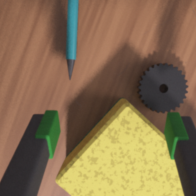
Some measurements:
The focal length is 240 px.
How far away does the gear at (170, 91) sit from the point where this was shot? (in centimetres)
15.9 cm
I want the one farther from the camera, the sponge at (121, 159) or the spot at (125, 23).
The spot at (125, 23)
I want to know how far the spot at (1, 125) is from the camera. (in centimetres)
17.4 cm
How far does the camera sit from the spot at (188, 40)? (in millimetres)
165 mm
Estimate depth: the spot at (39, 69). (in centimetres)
17.0 cm
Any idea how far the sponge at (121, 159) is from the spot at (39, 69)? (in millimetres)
85 mm
